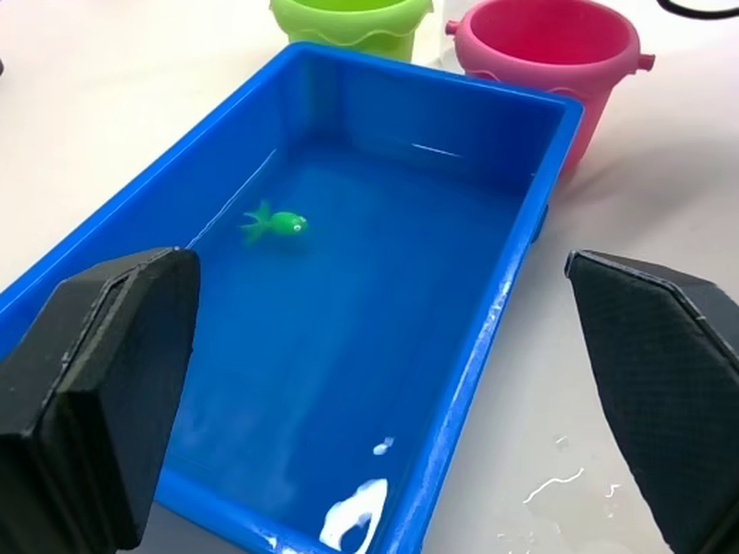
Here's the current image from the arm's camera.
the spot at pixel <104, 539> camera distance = 6.5 centimeters
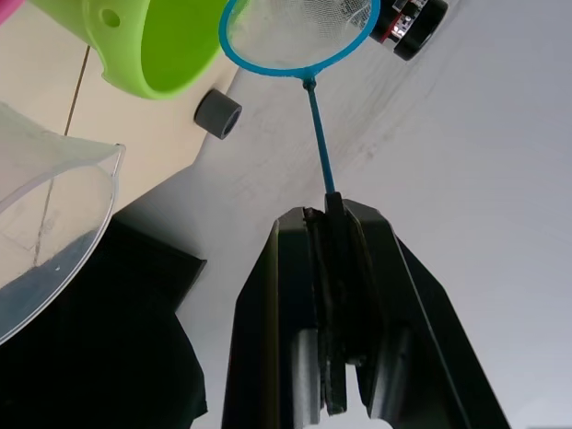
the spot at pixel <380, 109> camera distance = 56.9 centimeters
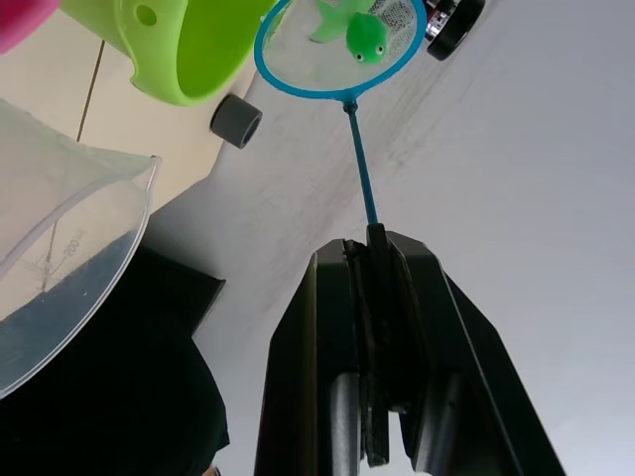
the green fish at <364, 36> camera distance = 16.9 centimeters
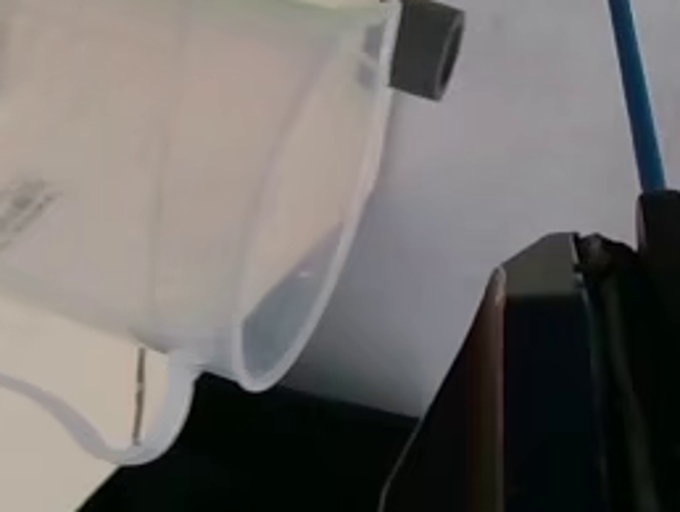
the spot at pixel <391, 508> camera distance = 6.5 centimeters
